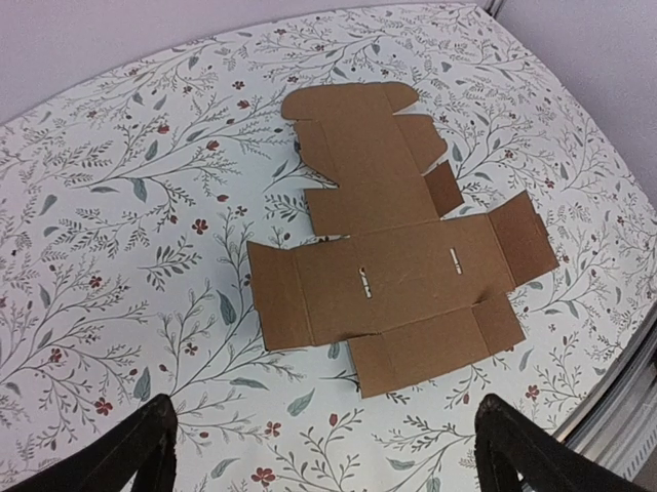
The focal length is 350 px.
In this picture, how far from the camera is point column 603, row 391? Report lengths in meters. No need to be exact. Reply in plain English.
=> In this image, the depth of point column 603, row 391 is roughly 0.32 meters.
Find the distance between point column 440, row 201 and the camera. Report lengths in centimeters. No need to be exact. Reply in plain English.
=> Point column 440, row 201 sits 38 centimeters from the camera.
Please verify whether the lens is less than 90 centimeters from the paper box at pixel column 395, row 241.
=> yes
